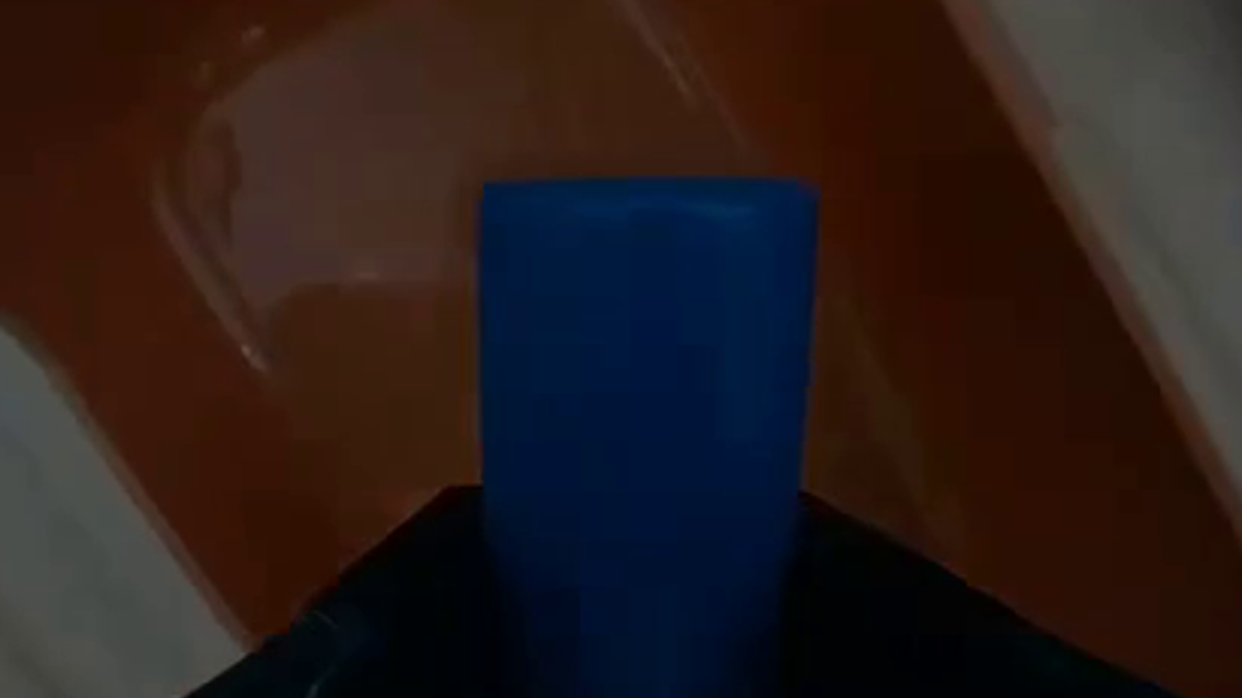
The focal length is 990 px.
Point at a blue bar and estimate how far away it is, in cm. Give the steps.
Location: (642, 270)
Endpoints: (485, 524), (793, 524)
Size in pixels = 793 − 485 = 308 px
True size ≈ 2.7 cm
Distance from the camera = focal length × true size / size in pixels = 990 × 2.7 / 308 = 8.7 cm
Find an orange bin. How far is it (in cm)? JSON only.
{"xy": [158, 131], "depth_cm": 14.4}
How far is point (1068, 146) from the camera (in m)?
0.149
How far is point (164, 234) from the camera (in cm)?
14.6
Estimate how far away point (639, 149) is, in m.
0.146
